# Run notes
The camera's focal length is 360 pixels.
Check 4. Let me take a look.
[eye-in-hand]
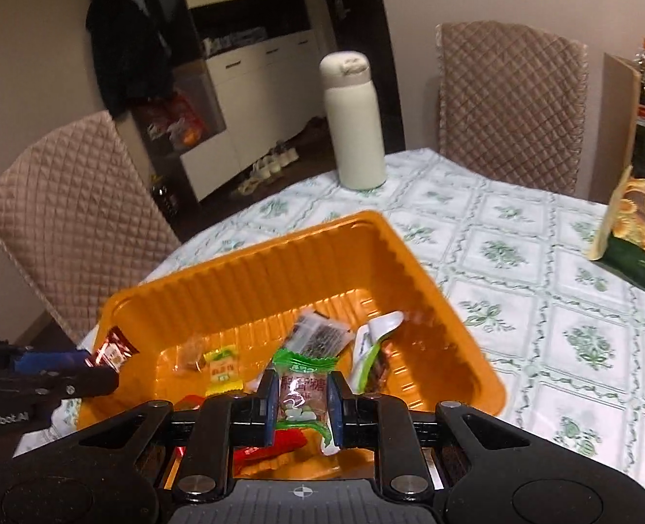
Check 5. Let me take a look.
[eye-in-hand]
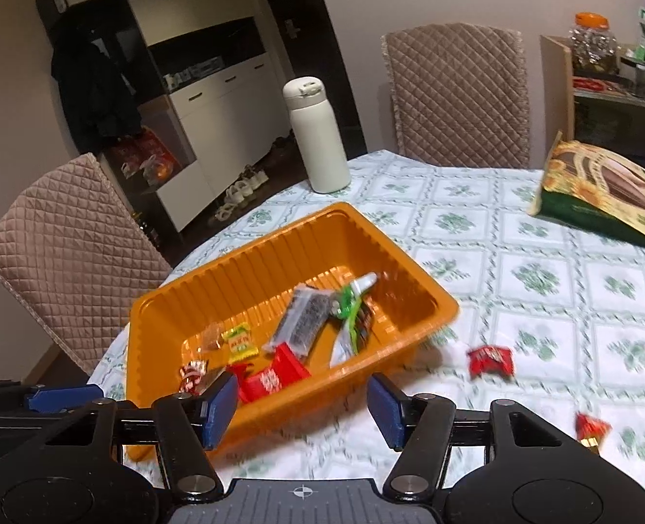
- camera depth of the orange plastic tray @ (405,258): 30.6 centimetres.
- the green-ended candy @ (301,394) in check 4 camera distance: 13.0 centimetres.
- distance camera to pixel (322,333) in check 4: 28.0 centimetres.
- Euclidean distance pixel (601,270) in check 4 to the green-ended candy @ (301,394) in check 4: 34.8 centimetres.
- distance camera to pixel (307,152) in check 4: 259.2 centimetres.
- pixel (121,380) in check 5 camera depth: 36.9 centimetres.
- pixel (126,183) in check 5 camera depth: 212.4 centimetres.
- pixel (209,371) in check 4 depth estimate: 29.7 centimetres.
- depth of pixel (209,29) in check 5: 219.1 centimetres.
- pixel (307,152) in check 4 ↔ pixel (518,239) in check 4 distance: 238.7 centimetres.
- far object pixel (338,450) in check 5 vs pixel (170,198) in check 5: Pixel (170,198) in check 5.
